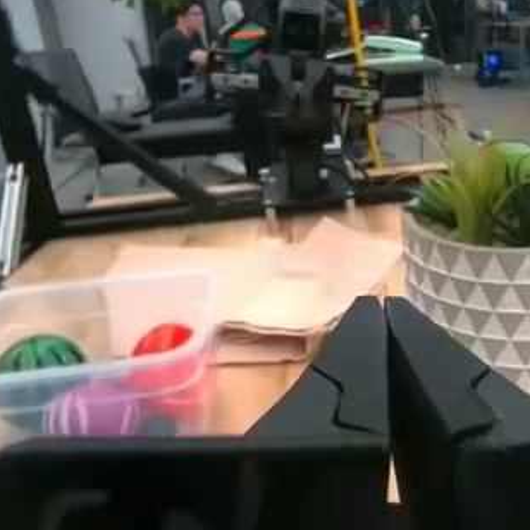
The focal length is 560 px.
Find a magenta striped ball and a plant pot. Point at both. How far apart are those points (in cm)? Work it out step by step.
Magenta striped ball: pixel (93, 410), depth: about 30.7 cm
Plant pot: pixel (522, 303), depth: about 30.1 cm
Offset in the image plane: about 24.1 cm
Depth offset = 30.7 - 30.1 = 0.6 cm
Total distance = sqrt(offset in the image plane^2 + depth offset^2) = sqrt(24.1^2 + 0.6^2) = 24.1 cm
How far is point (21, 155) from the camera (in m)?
0.707
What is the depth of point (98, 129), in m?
0.715
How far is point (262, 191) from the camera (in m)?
0.804
